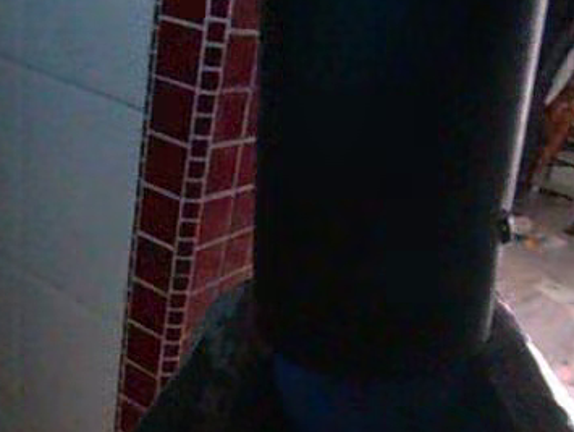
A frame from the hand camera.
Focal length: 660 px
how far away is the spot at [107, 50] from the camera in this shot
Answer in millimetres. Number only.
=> 592
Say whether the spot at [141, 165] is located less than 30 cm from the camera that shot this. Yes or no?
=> no
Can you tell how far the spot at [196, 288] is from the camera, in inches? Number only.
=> 25
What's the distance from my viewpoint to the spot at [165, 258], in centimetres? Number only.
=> 60
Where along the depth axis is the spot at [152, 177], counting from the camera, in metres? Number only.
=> 0.59
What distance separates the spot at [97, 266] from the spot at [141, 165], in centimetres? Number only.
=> 13
